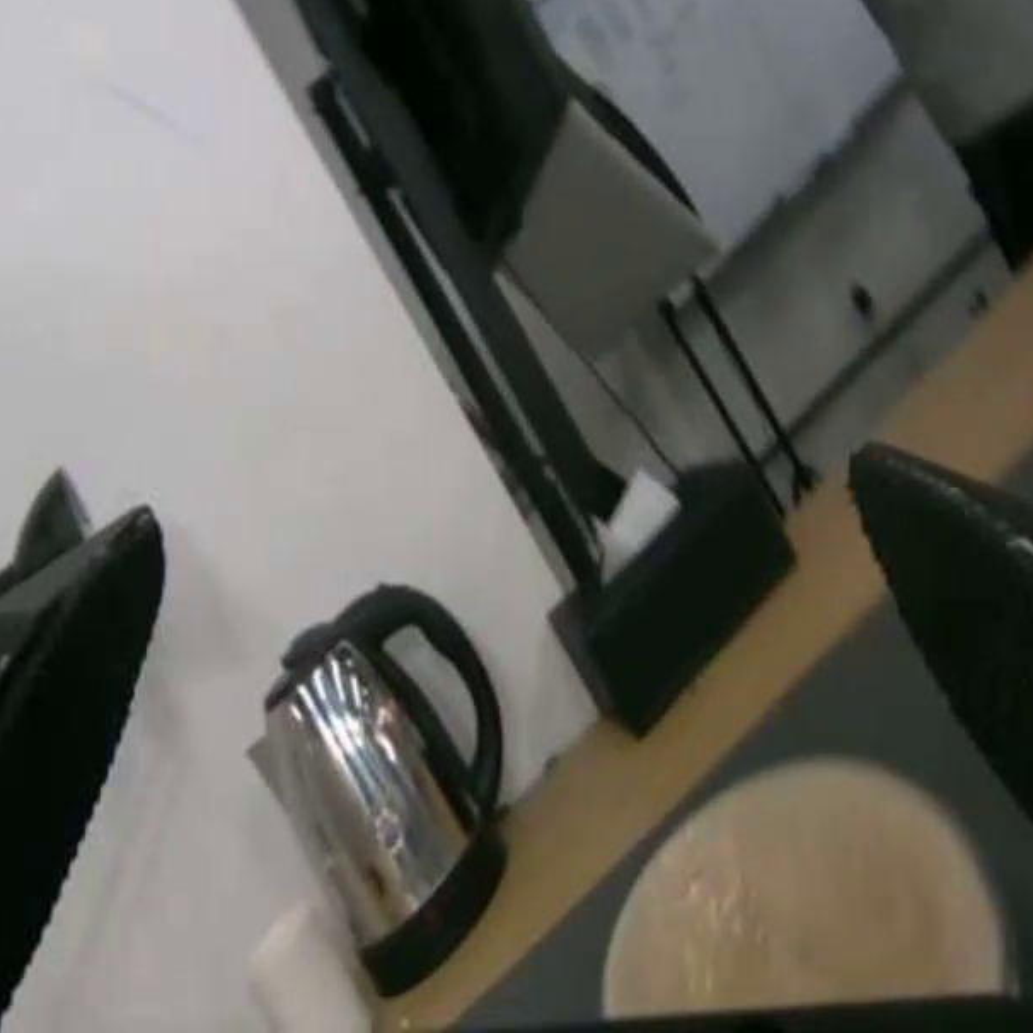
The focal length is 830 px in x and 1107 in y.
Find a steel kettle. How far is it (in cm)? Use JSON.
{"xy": [391, 813], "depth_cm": 69.2}
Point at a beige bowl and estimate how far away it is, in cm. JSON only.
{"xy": [822, 882], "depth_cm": 36.4}
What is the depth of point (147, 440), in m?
0.84
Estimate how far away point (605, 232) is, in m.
1.90
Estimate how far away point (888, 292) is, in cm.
317.8
